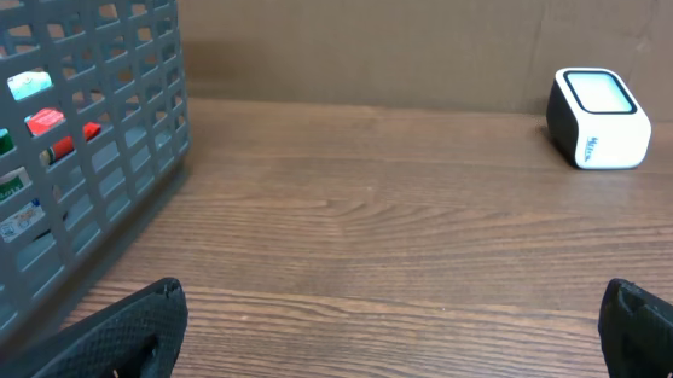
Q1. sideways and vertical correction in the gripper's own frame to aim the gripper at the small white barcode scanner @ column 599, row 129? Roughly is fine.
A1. right: 24 cm; down: 9 cm

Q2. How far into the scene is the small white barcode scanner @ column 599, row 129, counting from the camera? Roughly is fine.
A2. 45 cm

